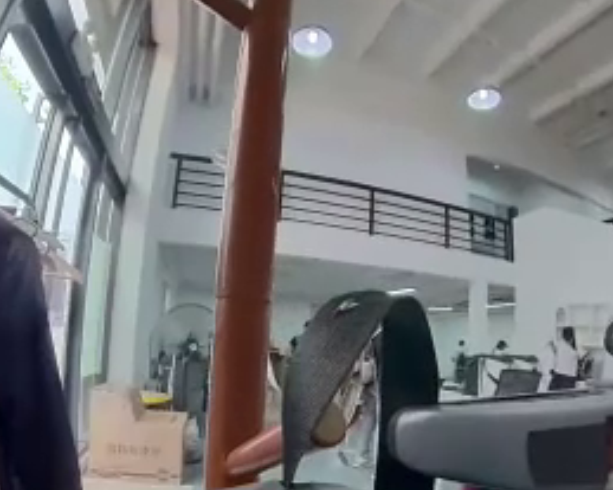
pixel [223, 39] depth from viewpoint	14.1 ft
pixel [72, 169] to pixel [162, 178] dist	6.6 ft
pixel [235, 282] depth (from camera)	0.6 ft
extra depth of pixel [465, 72] over pixel [65, 131]	13.2 ft
sensor-to-pixel [1, 387] distance	1.4 ft
sensor-to-pixel [162, 178] distance	13.3 ft
measured depth of pixel [72, 169]	6.8 ft
